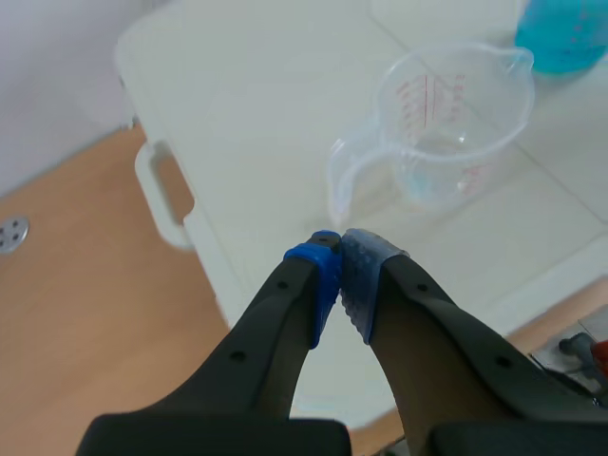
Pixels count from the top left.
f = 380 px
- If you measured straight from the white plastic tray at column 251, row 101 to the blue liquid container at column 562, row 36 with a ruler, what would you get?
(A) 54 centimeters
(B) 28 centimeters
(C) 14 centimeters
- B
